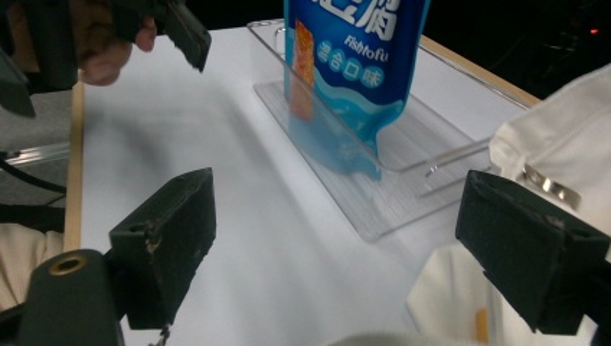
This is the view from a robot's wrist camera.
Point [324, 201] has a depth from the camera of 27 centimetres.
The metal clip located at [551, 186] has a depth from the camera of 17 centimetres.
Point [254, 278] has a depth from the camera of 22 centimetres.
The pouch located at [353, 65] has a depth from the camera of 22 centimetres.
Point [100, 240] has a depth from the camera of 23 centimetres.
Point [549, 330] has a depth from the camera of 7 centimetres.
